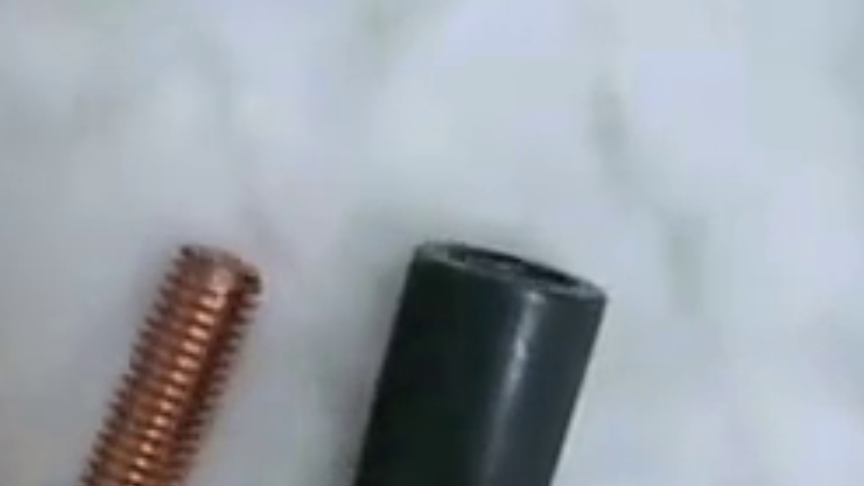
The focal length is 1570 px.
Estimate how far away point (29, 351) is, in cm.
16.0
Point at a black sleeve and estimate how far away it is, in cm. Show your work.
Pixel: (466, 442)
Endpoints: (370, 425), (555, 478)
Span in pixels = sqrt((555 - 370)^2 + (478 - 425)^2) = 192 px
Actual span: about 1.8 cm
Distance from the camera = focal length * actual span / span in pixels = 1570 * 1.8 / 192 = 14.7 cm
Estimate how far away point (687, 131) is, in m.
0.146
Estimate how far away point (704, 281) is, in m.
0.149
